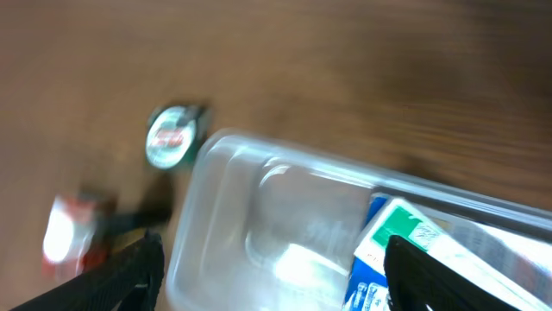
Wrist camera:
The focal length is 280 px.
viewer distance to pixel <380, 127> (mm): 260
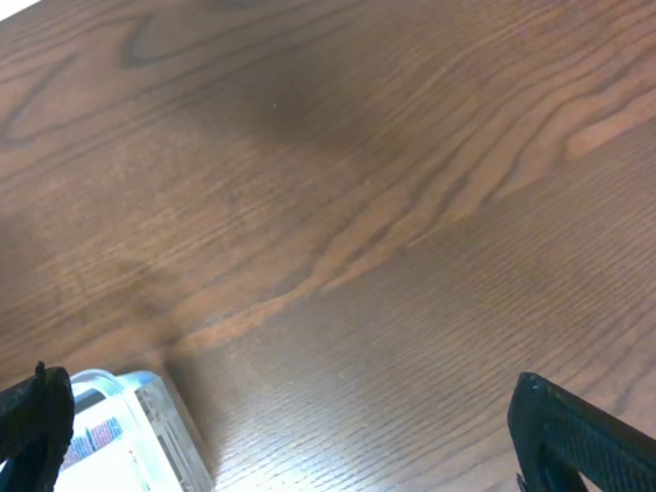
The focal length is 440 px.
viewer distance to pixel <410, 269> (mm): 351
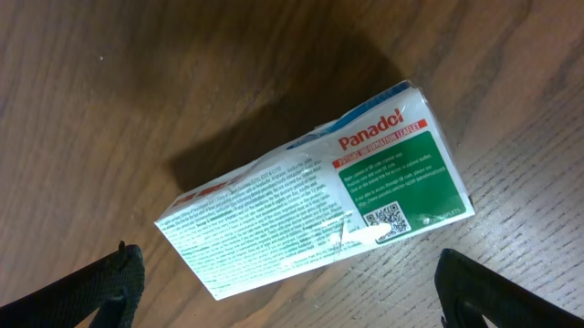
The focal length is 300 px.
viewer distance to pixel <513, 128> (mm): 116
